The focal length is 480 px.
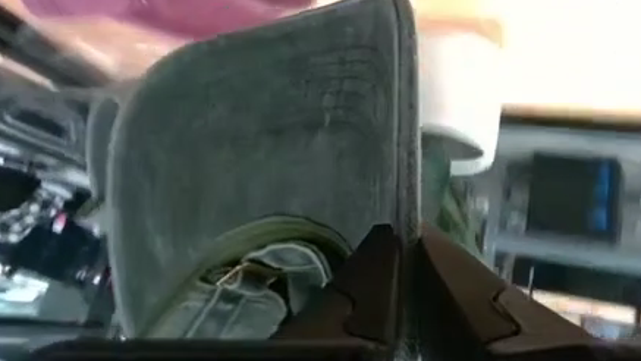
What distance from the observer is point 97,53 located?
0.523 meters

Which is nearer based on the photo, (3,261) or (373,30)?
(373,30)

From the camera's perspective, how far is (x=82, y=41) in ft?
1.647

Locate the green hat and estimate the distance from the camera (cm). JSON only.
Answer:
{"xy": [399, 209], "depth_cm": 9.8}

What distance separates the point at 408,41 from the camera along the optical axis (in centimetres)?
11.3

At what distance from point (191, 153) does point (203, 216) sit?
0.026 m

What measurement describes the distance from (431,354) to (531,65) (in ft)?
1.043

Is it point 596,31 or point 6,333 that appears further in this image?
point 6,333

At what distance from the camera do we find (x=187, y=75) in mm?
195

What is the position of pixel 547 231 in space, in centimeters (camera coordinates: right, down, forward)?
(126.6, 28.2, 254.7)

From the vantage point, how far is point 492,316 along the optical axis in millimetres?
62

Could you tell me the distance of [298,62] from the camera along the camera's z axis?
0.574ft

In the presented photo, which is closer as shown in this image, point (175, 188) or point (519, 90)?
point (175, 188)

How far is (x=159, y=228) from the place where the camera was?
20.6cm

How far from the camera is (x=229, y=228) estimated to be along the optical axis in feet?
0.641

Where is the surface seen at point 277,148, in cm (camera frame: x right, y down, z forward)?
(-1.6, -1.2, 18.2)

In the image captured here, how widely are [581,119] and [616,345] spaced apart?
1.405 feet

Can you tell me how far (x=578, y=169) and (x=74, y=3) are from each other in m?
2.779
